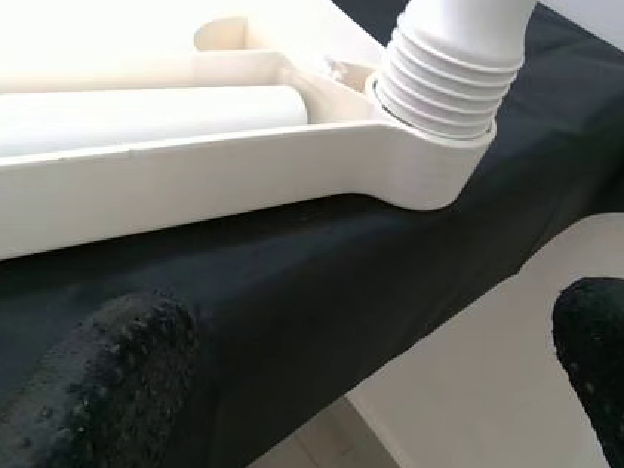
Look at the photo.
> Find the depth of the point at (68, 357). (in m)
0.074
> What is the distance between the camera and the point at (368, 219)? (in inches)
9.4
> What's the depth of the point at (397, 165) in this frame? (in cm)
23.3
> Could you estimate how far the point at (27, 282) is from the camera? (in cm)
18.3
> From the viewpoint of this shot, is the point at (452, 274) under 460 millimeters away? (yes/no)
yes
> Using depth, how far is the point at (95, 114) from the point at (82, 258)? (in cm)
4.7
